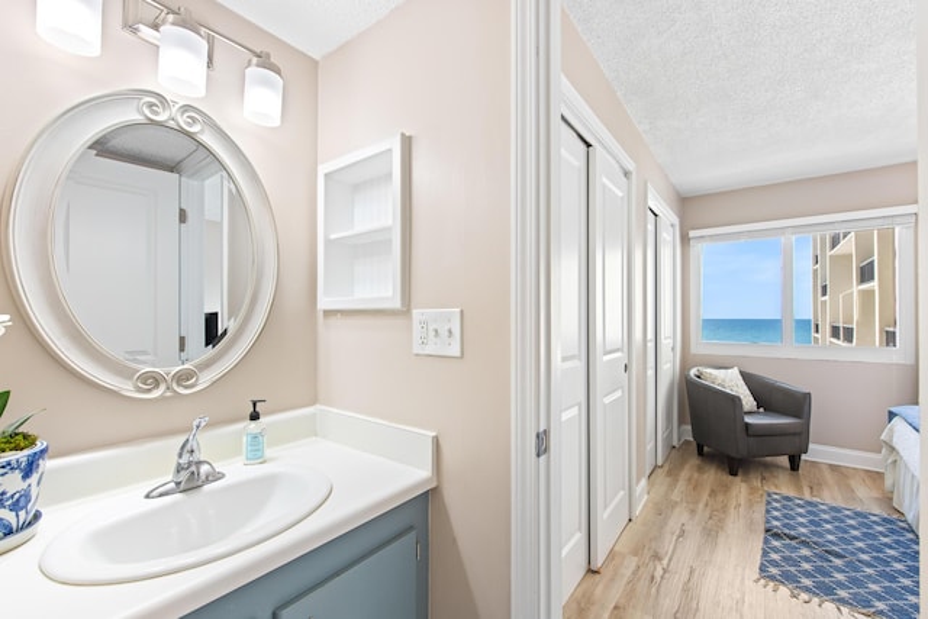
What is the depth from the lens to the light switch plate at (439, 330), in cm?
118.8
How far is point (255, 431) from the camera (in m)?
1.264
